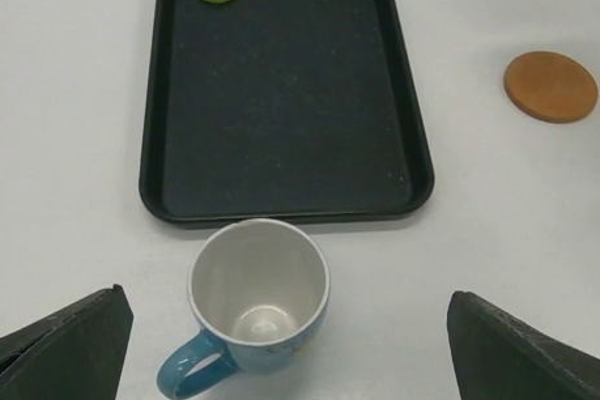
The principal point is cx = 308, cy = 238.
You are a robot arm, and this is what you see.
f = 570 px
- How is the cup positioned relative to the camera? Give its x, y, z in cm, where the axes are x right, y down, z forward.
= (-3.3, 2.7, 39.0)
